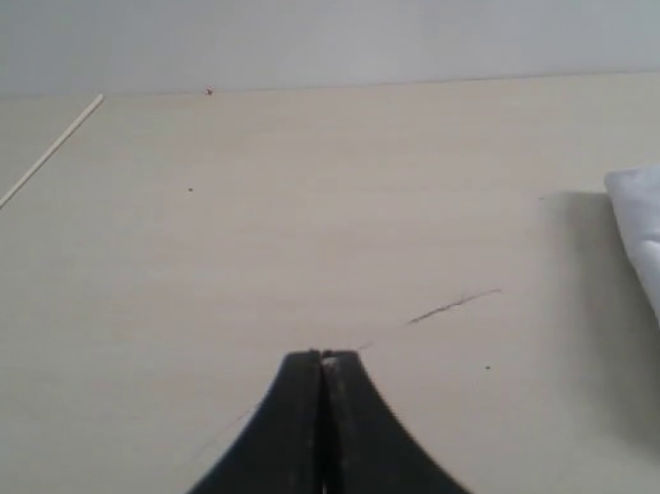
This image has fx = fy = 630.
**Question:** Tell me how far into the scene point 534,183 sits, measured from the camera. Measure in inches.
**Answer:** 19.0 in or so.

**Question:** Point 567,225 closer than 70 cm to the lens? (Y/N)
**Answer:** Y

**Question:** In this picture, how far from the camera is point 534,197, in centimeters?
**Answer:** Roughly 46.9 cm.

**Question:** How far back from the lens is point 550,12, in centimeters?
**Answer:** 59.8 cm.

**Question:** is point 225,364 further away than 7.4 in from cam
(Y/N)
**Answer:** Y

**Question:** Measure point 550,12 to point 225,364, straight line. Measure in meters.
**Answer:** Estimated: 0.460 m.

